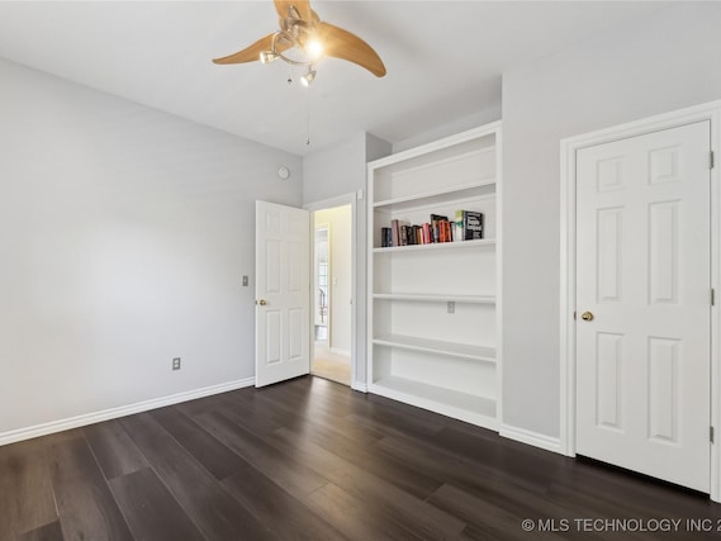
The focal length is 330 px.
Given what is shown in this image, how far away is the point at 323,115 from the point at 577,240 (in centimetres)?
239

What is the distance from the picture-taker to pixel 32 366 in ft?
7.80

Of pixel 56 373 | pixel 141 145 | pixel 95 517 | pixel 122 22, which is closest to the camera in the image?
pixel 95 517

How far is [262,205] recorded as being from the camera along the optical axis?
3.63 m

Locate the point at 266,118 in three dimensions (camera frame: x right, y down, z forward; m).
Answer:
(-0.92, -1.49, 3.22)

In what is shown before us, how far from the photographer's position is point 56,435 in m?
2.44

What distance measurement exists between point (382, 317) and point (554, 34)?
2.74 m

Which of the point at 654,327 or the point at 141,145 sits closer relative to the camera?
the point at 654,327

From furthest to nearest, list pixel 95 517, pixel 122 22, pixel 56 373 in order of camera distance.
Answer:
pixel 56 373
pixel 122 22
pixel 95 517

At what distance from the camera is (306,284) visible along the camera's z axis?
410cm

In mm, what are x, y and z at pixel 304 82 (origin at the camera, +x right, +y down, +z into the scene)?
(-321, -1065, 1876)

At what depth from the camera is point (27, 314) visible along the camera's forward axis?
236cm

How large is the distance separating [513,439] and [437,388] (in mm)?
932

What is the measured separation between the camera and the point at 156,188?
3.02 meters

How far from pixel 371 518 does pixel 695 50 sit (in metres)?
3.08

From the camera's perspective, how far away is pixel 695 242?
75.2 inches

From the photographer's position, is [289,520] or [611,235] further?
[611,235]

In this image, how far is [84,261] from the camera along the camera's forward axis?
2608 mm

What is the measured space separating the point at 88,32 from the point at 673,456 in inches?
172

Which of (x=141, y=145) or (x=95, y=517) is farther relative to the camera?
(x=141, y=145)

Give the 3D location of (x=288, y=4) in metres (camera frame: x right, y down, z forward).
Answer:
(-0.34, -1.23, 1.53)

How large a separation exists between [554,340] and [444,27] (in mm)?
2186

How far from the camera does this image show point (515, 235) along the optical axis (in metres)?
2.55
